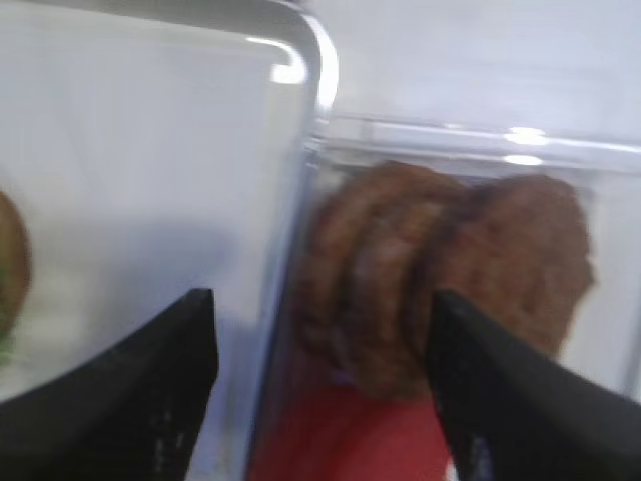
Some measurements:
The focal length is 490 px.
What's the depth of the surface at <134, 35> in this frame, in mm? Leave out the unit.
226
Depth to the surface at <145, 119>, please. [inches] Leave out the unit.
9.0
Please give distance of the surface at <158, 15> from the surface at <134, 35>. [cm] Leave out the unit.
1.5
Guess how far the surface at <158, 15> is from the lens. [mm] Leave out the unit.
222
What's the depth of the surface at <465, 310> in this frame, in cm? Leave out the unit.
10.4
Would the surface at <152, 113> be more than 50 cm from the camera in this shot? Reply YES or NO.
NO
